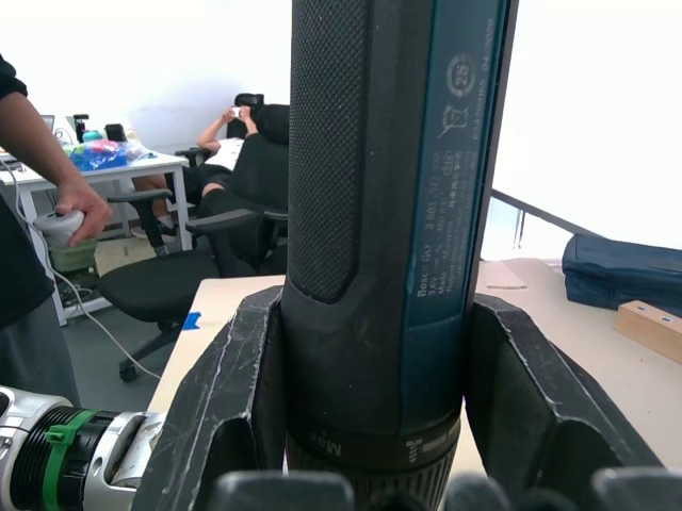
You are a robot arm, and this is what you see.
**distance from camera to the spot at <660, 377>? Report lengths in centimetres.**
I'd estimate 42.1cm.

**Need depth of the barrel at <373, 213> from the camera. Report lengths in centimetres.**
It's roughly 6.2cm from the lens.

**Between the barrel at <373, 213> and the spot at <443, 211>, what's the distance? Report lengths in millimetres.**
Close to 11mm.

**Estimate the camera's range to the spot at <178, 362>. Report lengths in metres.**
Its depth is about 0.449m.

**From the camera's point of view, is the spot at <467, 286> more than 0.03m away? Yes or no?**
Yes

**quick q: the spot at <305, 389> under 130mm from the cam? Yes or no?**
Yes

